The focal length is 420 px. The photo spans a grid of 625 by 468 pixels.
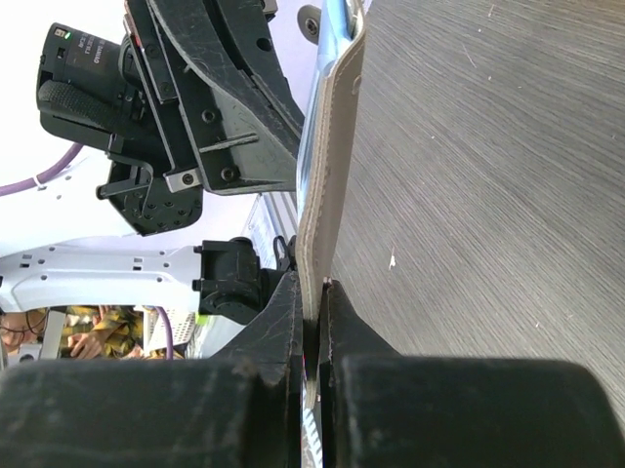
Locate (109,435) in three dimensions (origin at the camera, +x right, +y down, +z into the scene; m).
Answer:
(-0.015, 0.015, 0.031)

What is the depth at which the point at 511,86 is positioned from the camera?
332 mm

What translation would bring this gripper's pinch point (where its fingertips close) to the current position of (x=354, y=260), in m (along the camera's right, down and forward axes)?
(0.047, 0.013, 0.332)

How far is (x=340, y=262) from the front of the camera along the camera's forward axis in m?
0.509

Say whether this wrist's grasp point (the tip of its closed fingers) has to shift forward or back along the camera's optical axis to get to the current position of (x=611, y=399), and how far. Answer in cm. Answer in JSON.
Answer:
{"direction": "forward", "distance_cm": 7.7}

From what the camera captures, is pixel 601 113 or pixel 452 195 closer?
pixel 601 113

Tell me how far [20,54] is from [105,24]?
120mm

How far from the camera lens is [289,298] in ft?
0.372

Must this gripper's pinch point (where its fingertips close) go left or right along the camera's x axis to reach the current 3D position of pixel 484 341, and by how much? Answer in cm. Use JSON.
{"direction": "right", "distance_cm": 12.7}

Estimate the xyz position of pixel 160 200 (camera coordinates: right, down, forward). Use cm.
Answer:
(-11.5, -2.6, 32.4)

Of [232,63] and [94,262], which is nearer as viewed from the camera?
[232,63]

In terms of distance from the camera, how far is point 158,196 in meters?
0.321

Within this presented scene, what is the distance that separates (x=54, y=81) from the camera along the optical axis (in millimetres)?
252

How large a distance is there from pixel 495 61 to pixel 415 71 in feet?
0.366

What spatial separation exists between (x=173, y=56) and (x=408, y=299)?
28.5cm

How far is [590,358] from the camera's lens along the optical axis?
0.241 metres

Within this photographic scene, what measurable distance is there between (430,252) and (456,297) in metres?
0.053

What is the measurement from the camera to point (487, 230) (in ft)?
1.067

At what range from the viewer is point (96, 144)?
295 millimetres

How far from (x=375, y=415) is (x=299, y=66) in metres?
0.684

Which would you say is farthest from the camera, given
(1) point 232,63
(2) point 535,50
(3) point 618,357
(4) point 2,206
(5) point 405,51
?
(5) point 405,51

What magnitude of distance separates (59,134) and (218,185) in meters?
0.150

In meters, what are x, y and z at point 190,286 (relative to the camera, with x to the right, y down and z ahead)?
(-0.130, 0.056, 0.454)

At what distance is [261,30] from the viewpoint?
0.642 ft

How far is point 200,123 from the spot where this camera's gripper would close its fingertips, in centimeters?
10.6

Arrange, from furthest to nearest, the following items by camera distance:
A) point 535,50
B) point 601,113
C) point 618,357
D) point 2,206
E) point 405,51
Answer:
point 405,51 > point 2,206 > point 535,50 > point 601,113 > point 618,357
